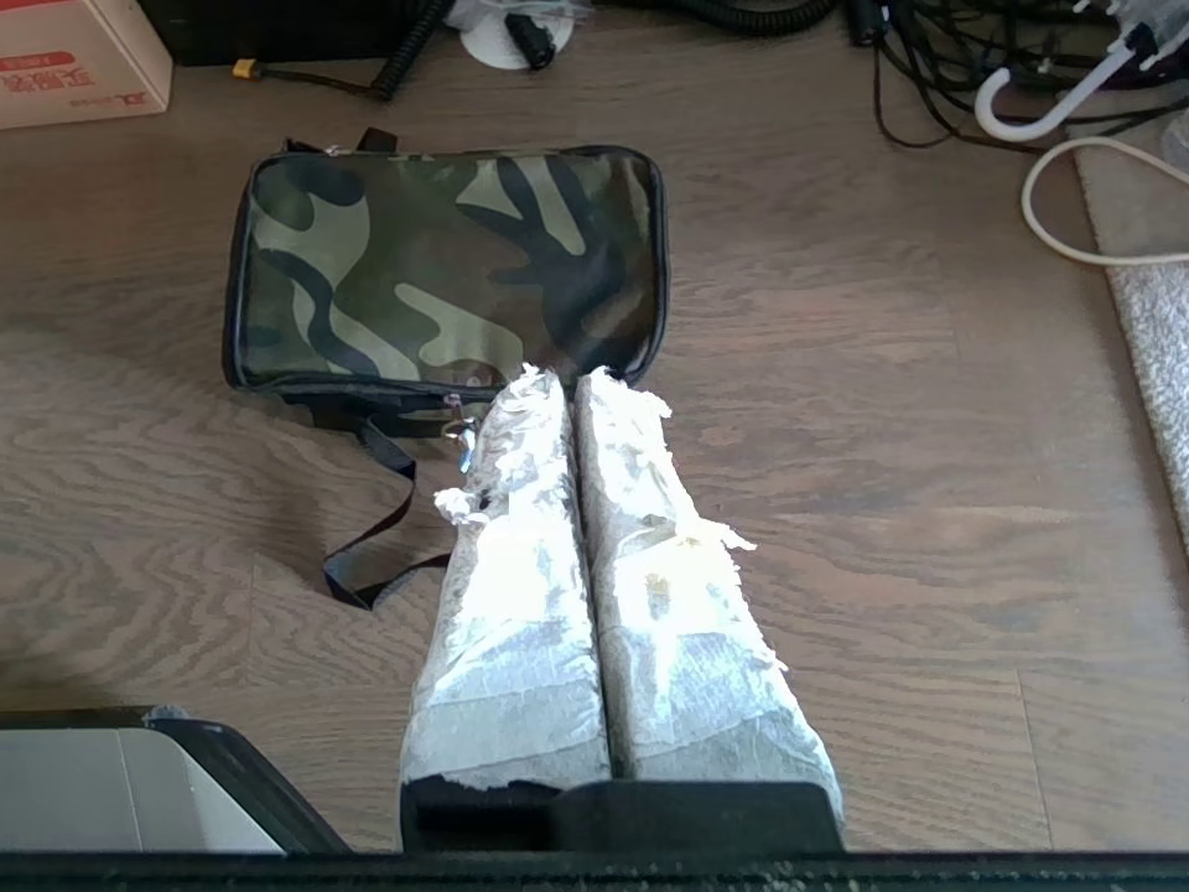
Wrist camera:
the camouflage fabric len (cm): 30.1
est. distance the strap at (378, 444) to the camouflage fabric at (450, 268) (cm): 14.0
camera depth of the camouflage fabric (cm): 57.6
